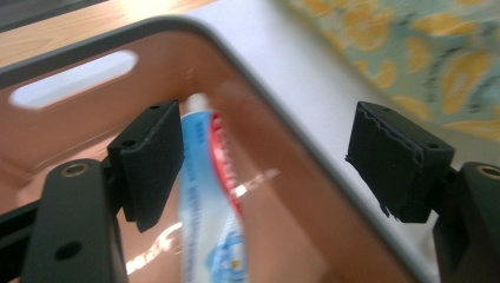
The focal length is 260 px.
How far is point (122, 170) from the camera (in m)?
0.076
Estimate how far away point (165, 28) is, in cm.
19.0
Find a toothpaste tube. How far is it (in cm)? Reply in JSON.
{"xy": [206, 199], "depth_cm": 18.3}
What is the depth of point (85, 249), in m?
0.050
